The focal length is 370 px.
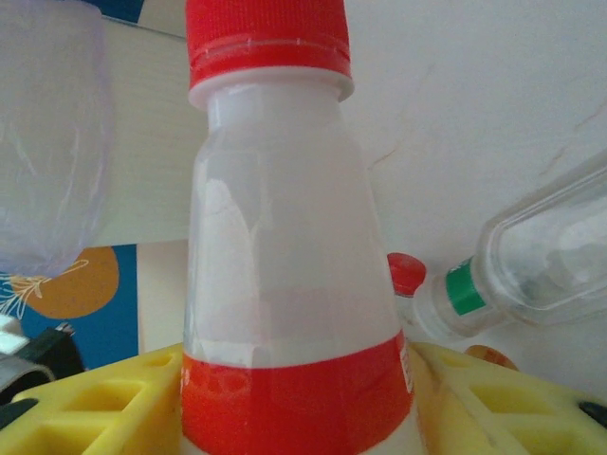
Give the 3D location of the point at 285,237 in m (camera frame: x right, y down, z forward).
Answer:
(-0.003, 0.002, 0.064)

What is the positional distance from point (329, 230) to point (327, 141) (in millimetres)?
17

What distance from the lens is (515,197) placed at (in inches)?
8.68

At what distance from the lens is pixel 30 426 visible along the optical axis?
0.188 feet

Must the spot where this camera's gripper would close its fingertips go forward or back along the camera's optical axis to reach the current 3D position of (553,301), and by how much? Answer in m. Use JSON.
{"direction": "forward", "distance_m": 0.063}

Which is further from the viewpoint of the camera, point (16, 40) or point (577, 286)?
point (16, 40)

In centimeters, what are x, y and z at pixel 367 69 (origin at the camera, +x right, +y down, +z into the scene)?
(5.8, -14.0, 32.9)

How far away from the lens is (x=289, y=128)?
0.067 m

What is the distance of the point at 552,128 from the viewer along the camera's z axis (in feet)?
0.665

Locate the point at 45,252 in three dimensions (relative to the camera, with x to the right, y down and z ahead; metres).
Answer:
(-0.236, 0.023, 0.340)

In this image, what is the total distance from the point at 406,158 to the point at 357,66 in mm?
111

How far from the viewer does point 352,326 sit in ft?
0.214

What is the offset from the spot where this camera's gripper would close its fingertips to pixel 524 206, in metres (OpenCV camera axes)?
(0.097, -0.043, 0.069)

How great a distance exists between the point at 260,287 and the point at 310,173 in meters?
0.022

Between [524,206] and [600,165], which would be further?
[524,206]

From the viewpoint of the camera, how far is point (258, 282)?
0.063m

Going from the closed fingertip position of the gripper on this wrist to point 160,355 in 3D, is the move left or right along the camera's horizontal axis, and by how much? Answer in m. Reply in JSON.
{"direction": "left", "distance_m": 0.033}

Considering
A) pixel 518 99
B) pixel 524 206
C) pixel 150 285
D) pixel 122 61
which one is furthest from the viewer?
pixel 150 285

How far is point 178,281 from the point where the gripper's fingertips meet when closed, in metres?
0.676

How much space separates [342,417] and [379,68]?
310mm

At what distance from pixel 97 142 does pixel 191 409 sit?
29.0cm

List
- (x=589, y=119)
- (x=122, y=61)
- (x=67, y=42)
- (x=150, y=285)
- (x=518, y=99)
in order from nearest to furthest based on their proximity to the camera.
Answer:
(x=589, y=119) < (x=518, y=99) < (x=67, y=42) < (x=122, y=61) < (x=150, y=285)

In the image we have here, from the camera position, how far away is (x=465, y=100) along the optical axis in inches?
9.77

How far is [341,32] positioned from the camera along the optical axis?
72 mm

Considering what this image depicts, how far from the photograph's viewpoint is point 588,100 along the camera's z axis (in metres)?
0.188

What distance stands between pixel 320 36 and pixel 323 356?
57mm
